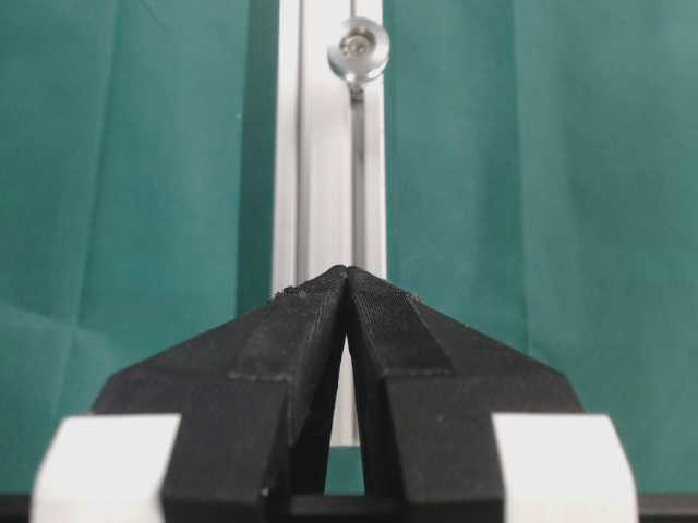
The spot at pixel (128, 205) lies at roughly 37.8 cm from the camera.
Relative to the camera, the spot at pixel (31, 364) sits at a depth of 35.0 cm.
The scene depth at the spot at pixel (155, 240) is 37.2 cm.
Along the camera's viewing axis, the spot at pixel (301, 99) is 38.8 cm out.
